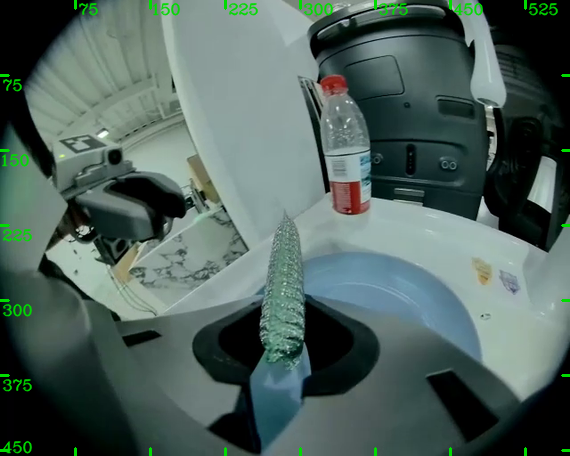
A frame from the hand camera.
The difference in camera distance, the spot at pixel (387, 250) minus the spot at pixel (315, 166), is -0.174 metres.
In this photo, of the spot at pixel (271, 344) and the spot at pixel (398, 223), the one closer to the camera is the spot at pixel (271, 344).
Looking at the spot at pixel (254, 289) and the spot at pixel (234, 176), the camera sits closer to the spot at pixel (254, 289).
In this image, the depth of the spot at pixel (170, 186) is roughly 0.104 metres.
